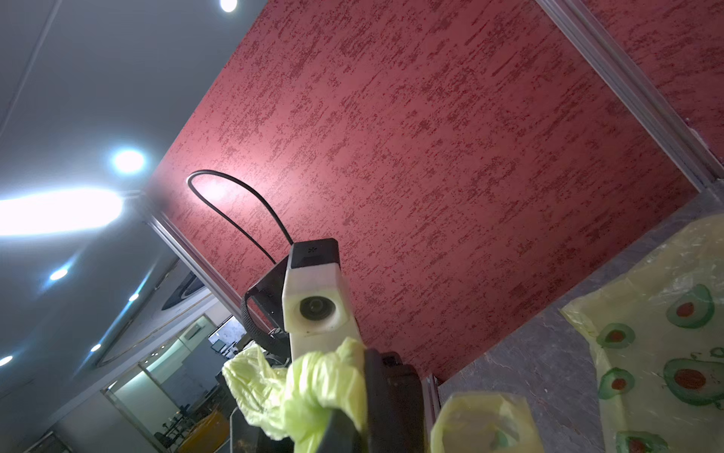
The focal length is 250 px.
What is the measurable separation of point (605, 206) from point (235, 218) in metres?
0.911

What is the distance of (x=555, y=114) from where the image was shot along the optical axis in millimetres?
552

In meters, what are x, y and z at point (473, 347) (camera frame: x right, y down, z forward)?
(0.307, 0.308, 0.670)

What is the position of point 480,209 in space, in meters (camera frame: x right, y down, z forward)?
(0.294, -0.027, 0.609)

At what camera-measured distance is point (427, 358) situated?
69.6 centimetres

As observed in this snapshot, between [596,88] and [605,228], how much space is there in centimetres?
28.4

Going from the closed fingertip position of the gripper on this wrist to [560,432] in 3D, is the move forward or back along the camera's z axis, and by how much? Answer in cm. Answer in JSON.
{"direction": "forward", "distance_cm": 29.5}

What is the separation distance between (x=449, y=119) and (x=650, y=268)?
43.5cm

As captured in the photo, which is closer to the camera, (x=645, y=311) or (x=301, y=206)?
(x=645, y=311)

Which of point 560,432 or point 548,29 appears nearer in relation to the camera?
point 560,432

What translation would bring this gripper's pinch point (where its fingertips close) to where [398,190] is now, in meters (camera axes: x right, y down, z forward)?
(0.100, -0.124, 0.535)

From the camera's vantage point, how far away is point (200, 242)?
29.42 inches

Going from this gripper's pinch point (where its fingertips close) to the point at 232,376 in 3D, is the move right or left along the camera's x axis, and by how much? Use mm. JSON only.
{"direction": "left", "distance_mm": 60}

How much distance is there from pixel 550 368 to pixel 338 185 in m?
0.562

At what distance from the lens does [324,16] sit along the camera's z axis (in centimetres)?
58.7

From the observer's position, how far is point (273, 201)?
687mm

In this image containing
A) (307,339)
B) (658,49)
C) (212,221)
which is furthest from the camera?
(212,221)

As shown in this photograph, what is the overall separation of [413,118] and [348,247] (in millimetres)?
338

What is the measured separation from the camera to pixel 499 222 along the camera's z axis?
0.607m

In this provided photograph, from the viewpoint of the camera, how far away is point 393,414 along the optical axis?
0.067 m

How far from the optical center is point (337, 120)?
0.623 meters

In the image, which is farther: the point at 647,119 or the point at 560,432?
the point at 647,119

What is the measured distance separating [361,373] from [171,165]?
2.784ft

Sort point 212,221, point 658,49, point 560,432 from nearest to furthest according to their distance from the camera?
point 560,432 < point 658,49 < point 212,221

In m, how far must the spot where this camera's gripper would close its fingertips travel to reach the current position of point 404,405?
0.073

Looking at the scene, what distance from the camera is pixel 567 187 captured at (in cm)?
57.3

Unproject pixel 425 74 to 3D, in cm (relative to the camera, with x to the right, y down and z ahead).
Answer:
(15.4, -31.1, 57.7)
